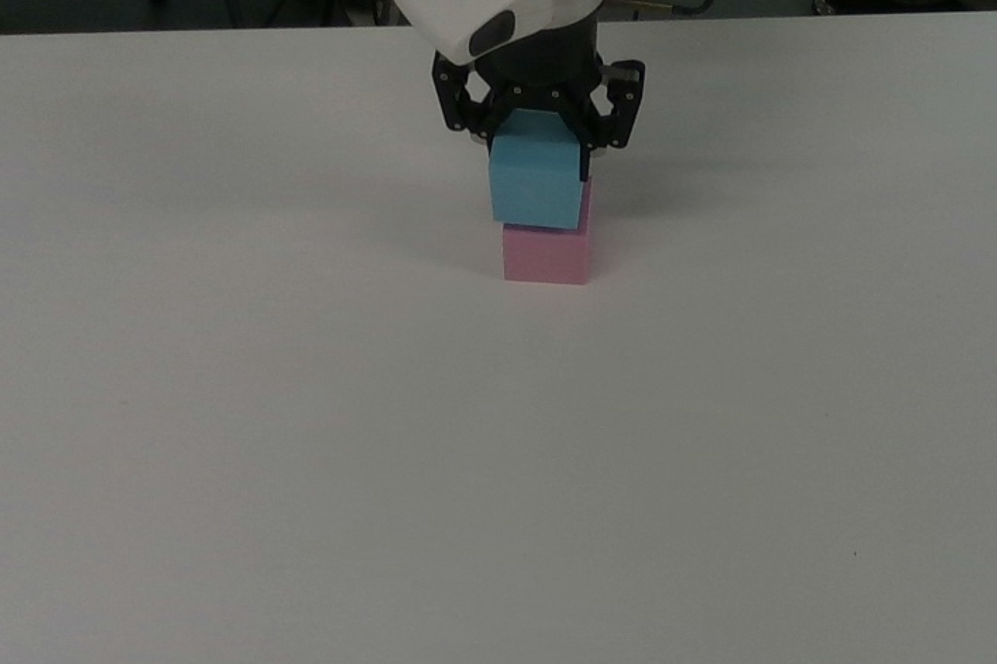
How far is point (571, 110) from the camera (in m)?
0.842
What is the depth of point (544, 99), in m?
0.844
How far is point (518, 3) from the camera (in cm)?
71.2
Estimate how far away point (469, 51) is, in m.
0.721
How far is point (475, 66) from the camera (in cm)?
82.4
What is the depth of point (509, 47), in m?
0.771
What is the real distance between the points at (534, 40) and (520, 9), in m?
0.044
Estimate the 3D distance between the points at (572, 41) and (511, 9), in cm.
6.6
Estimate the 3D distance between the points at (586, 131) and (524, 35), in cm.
11.8
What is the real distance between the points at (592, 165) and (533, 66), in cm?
13.5
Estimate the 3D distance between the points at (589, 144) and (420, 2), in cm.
19.2
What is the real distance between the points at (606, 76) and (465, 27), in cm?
14.5
